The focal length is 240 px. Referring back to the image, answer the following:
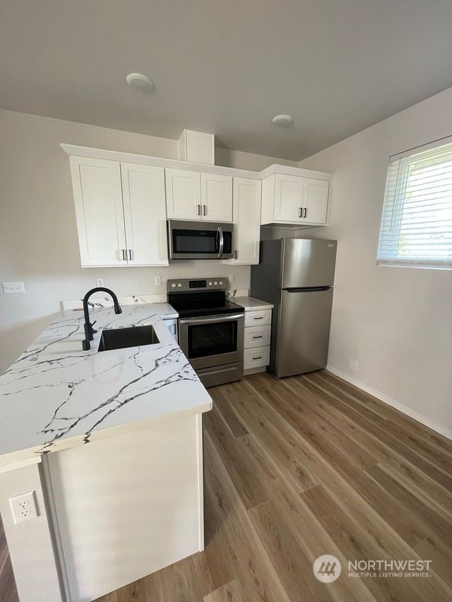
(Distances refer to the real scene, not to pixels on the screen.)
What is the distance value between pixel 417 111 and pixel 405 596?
10.4ft

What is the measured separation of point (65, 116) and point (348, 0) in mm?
2360

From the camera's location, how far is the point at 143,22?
1.32 m

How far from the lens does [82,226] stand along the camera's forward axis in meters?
2.22

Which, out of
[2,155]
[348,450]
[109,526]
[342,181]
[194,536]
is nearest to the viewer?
[109,526]

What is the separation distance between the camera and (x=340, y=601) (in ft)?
3.45

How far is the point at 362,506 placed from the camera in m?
1.44

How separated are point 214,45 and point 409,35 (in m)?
1.14

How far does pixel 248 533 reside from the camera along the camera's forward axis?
1293mm

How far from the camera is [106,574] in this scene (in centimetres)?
101

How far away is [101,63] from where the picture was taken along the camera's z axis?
1.60m

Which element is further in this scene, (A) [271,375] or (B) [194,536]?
(A) [271,375]

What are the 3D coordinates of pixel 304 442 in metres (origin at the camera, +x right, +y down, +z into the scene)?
(0.62, 1.13, 1.93)

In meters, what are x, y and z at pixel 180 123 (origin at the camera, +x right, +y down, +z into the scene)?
(-0.44, -1.72, 2.35)

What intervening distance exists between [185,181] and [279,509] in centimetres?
275

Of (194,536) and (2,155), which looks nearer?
(194,536)

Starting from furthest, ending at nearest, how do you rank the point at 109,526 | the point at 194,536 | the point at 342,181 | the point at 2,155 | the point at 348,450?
1. the point at 342,181
2. the point at 2,155
3. the point at 348,450
4. the point at 194,536
5. the point at 109,526

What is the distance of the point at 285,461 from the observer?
175 centimetres

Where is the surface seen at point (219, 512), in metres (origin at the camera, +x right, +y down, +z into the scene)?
(-0.04, 1.22, 1.39)

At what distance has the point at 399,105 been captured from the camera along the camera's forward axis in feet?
6.73

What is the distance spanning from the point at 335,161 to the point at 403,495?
3133mm

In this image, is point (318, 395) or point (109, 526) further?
point (318, 395)

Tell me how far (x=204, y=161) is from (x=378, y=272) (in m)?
2.13
